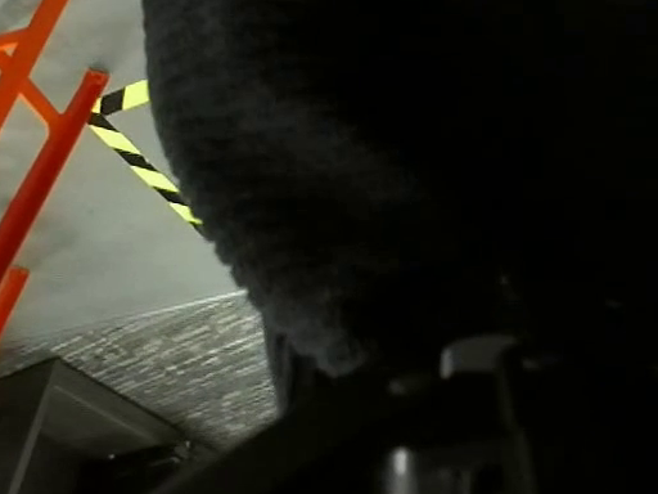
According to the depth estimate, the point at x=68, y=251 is 2.59 m from the camera.
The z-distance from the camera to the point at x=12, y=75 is 1.63 m.
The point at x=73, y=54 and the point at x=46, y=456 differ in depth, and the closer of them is the point at x=73, y=54.
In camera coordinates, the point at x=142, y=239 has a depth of 2.51 m.
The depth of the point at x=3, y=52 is 1.78 m.
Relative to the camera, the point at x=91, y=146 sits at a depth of 2.22 m.
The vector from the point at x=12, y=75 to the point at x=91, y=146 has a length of 0.60 m.
